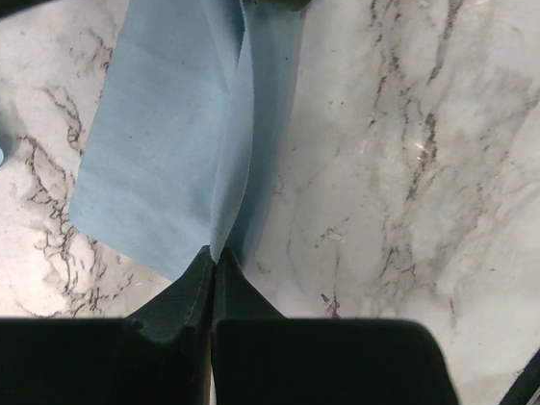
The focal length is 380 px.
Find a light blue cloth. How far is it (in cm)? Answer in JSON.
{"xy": [177, 173], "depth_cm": 15.5}
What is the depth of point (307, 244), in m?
0.151
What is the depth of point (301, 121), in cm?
13.7
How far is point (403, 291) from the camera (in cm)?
14.8
